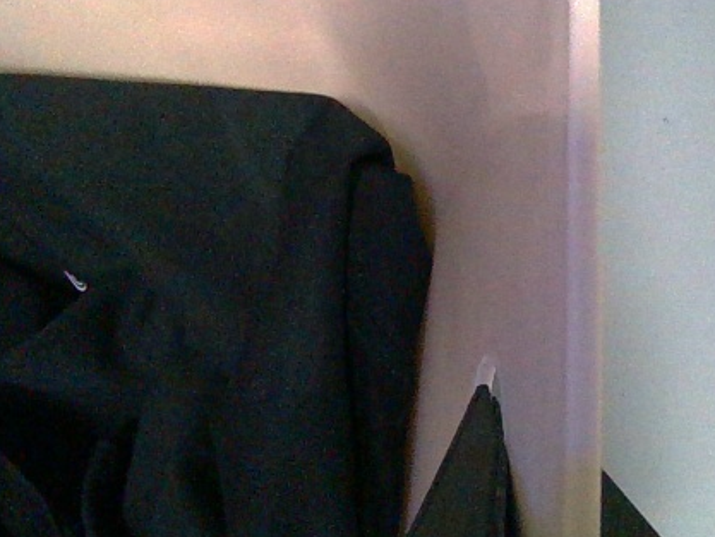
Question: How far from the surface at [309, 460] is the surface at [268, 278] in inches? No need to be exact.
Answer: 2 in

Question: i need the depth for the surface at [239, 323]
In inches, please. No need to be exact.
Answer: 8 in

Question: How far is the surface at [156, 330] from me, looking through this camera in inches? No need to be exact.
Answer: 9 in

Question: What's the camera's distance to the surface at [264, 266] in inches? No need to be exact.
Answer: 8 in

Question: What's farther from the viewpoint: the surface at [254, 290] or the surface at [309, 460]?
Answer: The surface at [254, 290]

